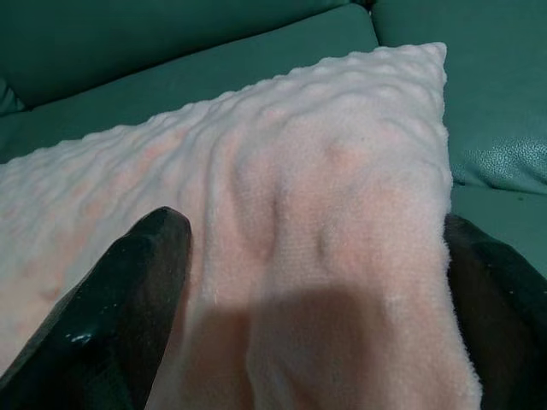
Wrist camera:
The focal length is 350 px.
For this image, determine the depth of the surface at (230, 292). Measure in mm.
Its depth is about 100 mm.
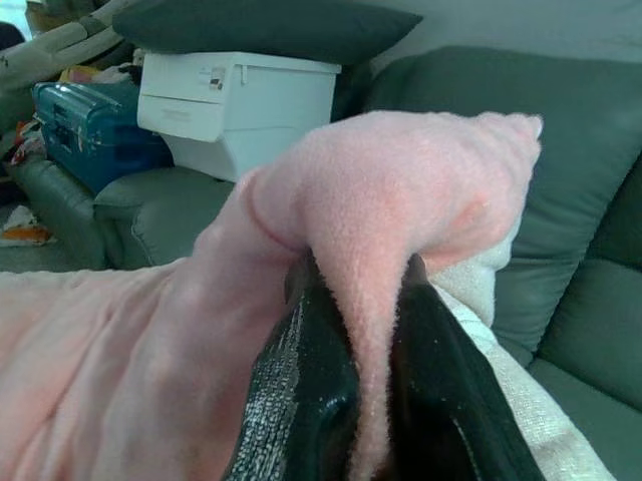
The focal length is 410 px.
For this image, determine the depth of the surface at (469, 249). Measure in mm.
Its depth is about 111 mm.
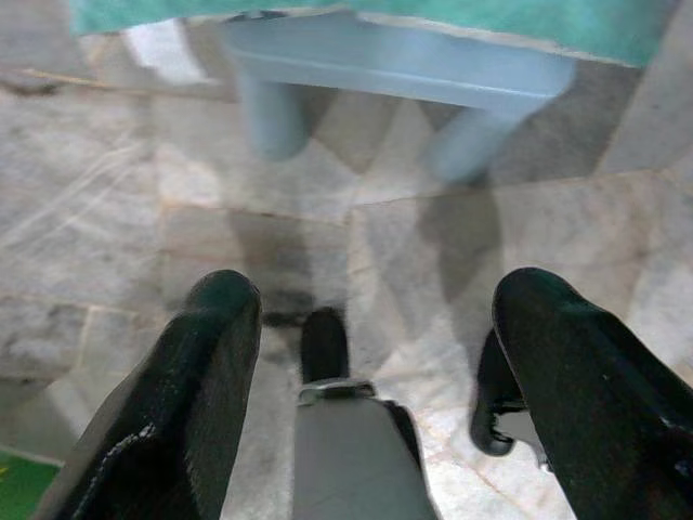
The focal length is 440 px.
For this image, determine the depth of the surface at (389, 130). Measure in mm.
Its depth is about 644 mm.
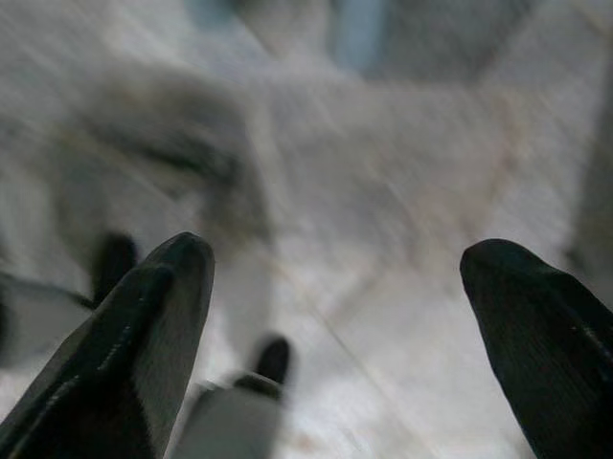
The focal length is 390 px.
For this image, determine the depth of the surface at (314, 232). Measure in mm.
Its depth is about 649 mm.
